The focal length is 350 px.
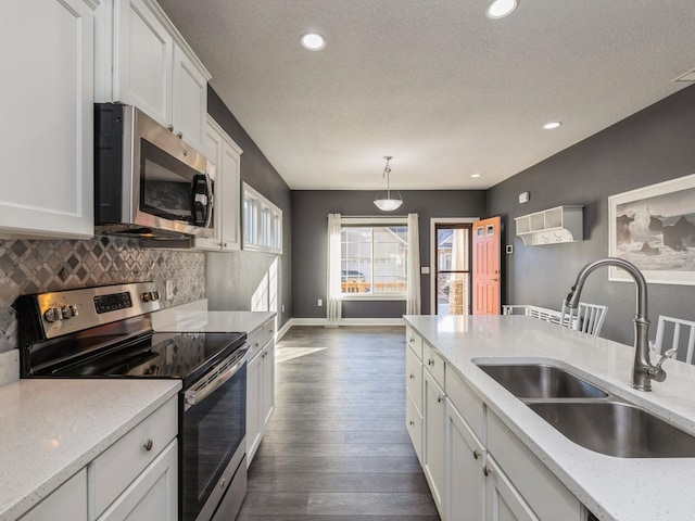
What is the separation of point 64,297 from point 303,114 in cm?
245

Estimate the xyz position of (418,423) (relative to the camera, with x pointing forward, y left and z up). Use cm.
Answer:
(208, -43, -98)

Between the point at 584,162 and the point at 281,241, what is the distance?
4.16 metres

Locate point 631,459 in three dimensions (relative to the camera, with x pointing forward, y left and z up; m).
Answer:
(0.74, -0.60, -0.42)

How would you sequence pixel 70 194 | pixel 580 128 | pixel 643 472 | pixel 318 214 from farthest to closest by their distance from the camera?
pixel 318 214
pixel 580 128
pixel 70 194
pixel 643 472

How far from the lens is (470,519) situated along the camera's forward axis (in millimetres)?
1239

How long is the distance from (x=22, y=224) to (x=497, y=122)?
361cm

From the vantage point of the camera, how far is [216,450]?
1.45 meters

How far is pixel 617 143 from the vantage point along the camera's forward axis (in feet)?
11.2

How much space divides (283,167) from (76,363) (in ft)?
13.5

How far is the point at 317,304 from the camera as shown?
669 centimetres

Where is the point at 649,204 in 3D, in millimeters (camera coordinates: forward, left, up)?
(3008, -2621, 485)

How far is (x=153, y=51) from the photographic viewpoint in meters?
1.46

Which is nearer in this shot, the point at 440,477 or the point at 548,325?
the point at 440,477

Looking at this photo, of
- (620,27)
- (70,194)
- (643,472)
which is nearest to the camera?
(643,472)

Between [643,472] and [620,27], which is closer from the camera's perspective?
[643,472]

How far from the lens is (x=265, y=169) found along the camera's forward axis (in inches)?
178

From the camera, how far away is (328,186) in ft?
20.8

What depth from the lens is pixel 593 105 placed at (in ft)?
9.89

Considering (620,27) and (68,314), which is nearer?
(68,314)

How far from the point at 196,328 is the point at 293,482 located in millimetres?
1073

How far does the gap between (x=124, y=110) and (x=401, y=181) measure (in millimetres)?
5149

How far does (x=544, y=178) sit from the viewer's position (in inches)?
184
